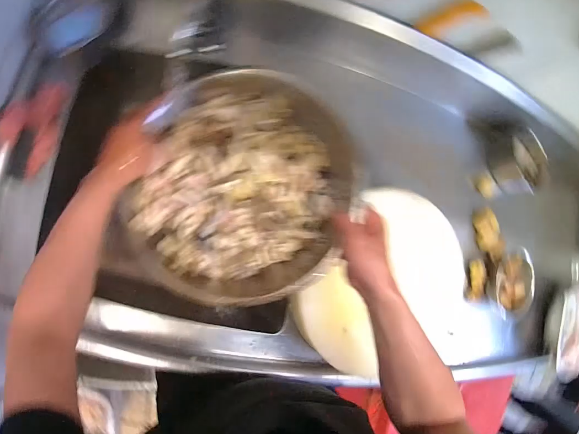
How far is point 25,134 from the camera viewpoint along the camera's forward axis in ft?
1.58

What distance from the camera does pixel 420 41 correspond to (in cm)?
56.4

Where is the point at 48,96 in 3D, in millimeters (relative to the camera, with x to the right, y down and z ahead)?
(-451, -226, 493)

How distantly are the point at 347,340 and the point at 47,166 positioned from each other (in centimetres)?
65.0

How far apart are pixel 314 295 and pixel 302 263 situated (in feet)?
0.20

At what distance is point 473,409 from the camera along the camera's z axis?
1.08 m

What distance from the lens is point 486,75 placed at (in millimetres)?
612

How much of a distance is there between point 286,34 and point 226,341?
2.306 ft

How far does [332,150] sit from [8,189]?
0.61 meters

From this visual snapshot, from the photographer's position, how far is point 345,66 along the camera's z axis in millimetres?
775

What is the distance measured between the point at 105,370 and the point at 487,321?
3.284 ft

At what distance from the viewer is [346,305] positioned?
1.924 feet

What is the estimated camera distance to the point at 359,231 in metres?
0.44

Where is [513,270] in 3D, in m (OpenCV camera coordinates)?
(0.577, 0.141, 0.734)

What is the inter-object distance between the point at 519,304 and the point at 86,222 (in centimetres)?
97.4

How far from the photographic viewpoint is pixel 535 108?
667mm

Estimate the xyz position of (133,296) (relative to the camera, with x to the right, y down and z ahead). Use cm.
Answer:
(-33.3, 17.1, 66.3)

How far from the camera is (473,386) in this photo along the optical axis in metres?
1.07
